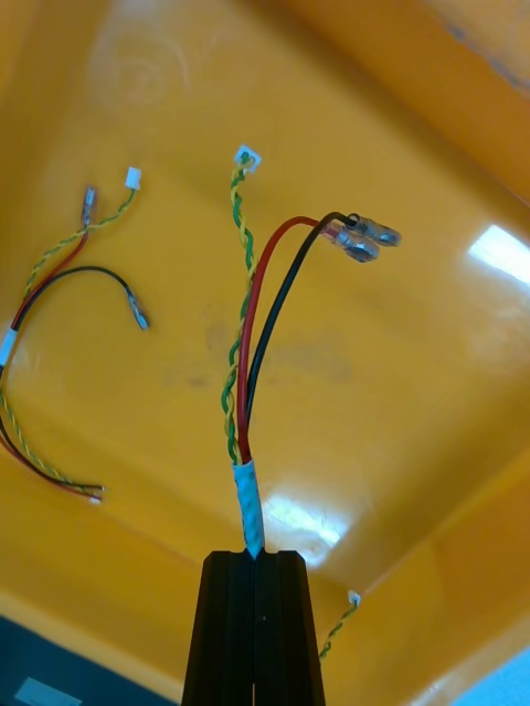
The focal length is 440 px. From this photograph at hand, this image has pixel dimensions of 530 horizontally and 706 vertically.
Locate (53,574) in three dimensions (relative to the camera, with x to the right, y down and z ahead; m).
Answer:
(-0.104, 0.114, 0.222)

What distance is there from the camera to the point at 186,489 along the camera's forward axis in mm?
251

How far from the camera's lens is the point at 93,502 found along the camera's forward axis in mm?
258

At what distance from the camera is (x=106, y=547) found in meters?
0.250

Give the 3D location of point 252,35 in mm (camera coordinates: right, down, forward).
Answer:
(-1, -125, 170)

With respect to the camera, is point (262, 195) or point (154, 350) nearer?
point (262, 195)

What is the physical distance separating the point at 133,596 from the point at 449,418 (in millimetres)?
196

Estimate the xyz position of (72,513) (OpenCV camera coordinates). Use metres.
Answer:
(-0.107, 0.094, 0.253)

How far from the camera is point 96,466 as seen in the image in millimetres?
249

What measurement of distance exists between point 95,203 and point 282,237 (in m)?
0.086

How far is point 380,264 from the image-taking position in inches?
7.82

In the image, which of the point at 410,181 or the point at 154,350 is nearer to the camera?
the point at 410,181

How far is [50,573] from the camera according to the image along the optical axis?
0.222 metres

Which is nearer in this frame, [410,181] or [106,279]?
[410,181]

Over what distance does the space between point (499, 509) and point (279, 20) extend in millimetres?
249

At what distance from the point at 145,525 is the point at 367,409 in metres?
0.151

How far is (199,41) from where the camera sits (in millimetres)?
172

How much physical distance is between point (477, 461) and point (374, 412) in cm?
6.4

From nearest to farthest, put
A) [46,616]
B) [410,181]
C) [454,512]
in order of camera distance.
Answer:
[410,181]
[46,616]
[454,512]

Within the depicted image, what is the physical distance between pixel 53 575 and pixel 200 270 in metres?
0.173

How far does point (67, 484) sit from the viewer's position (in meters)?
0.254

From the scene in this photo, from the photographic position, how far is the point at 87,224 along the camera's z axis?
199 mm

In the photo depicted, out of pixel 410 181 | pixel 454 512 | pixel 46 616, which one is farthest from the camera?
pixel 454 512
